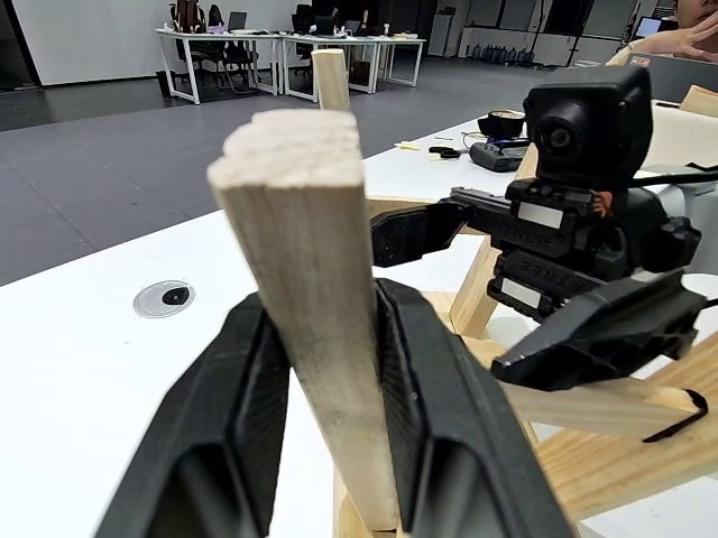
**Question:** Judging from the image, how far is the spot at (x=625, y=467) from the spot at (x=649, y=492) (centimetres)? Answer in a sentence.
**Answer:** The Euclidean distance from the spot at (x=625, y=467) to the spot at (x=649, y=492) measures 1.3 centimetres.

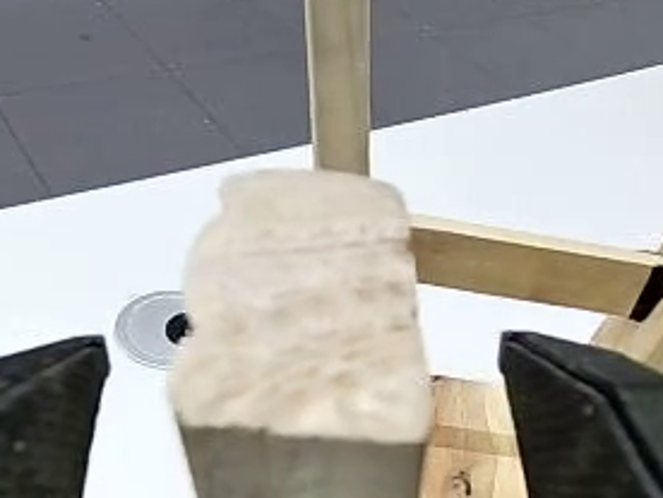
**Question:** Judging from the image, how far is the spot at (x=42, y=424) from the spot at (x=27, y=263) (centimetres)? Answer in a sentence.
**Answer:** The Euclidean distance from the spot at (x=42, y=424) to the spot at (x=27, y=263) measures 34.5 centimetres.

